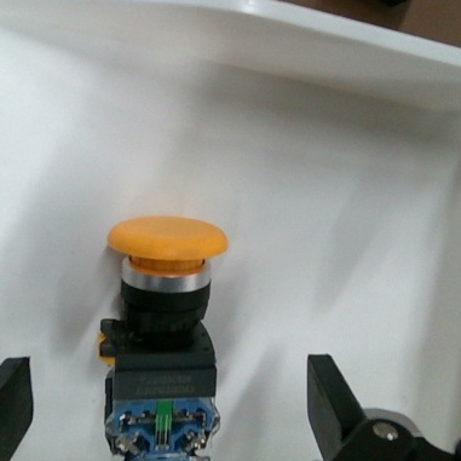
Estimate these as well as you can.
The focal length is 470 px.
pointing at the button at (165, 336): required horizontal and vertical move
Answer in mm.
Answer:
left: 0 mm, up: 16 mm
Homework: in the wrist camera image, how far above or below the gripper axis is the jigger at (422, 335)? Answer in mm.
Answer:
I don't see any jigger in this image.
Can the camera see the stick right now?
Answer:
no
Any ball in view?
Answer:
no
